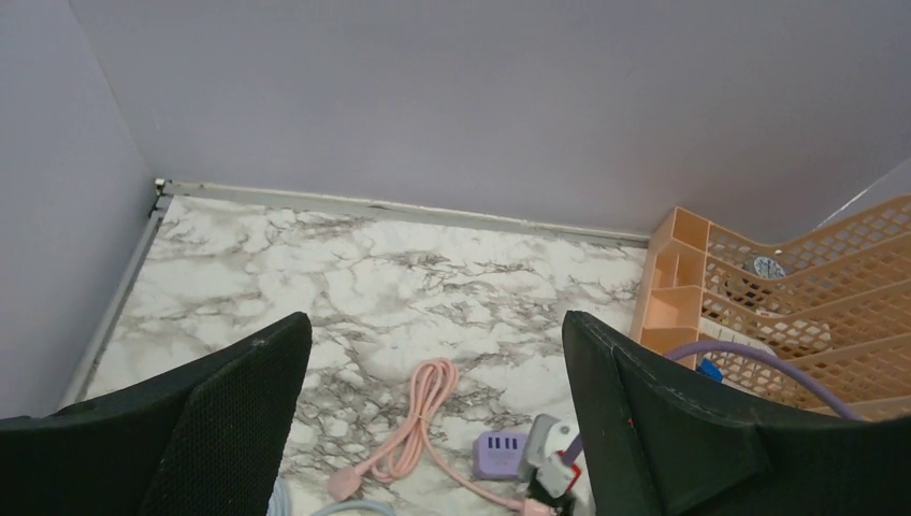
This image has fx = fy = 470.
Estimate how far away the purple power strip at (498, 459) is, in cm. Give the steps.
Physical size ≈ 5.4 cm
Edge pixels: (498, 480), (500, 433)
Apparent size = sqrt((500 - 498)^2 + (480 - 433)^2) = 47 px
Depth = focal length * physical size / apparent size = 470 * 5.4 / 47 = 54.0 cm
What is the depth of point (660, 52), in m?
0.58
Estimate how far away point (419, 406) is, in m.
0.59
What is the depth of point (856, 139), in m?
0.70
